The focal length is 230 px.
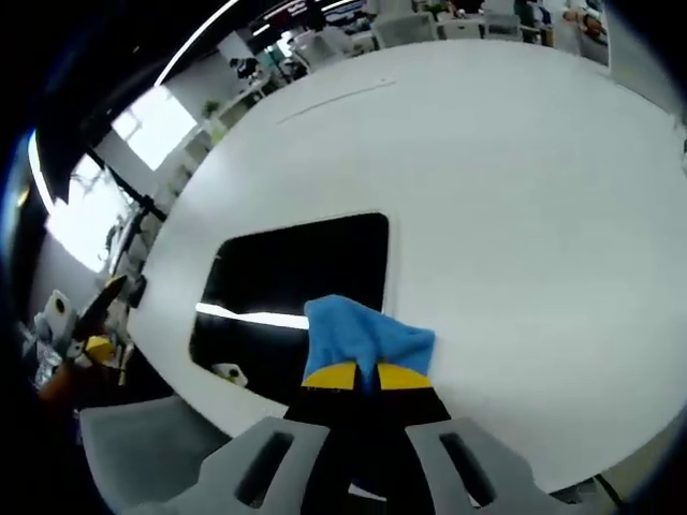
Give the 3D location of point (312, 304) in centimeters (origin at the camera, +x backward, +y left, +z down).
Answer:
(-13.0, 2.5, 2.4)

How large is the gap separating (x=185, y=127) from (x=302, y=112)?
4886mm

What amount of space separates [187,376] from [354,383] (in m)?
0.24

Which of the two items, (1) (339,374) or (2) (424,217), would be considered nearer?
(1) (339,374)

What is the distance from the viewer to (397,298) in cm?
14.6

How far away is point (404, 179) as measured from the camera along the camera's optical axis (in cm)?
19.6

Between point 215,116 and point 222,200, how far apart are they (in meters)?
3.81

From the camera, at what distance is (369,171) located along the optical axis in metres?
0.22

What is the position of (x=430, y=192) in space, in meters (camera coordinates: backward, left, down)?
(-0.178, -0.063, -0.059)

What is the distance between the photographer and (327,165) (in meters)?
0.26

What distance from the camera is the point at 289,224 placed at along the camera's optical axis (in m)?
0.23

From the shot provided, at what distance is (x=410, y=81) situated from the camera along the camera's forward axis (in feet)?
1.07

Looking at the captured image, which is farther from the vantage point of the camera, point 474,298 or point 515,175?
point 515,175

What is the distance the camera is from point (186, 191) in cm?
56.9

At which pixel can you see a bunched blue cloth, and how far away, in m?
[359, 335], 0.110 m

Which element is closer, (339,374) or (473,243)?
(339,374)

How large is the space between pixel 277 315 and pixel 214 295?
0.11 meters

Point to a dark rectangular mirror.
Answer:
(290,285)

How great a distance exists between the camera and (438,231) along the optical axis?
0.16 metres
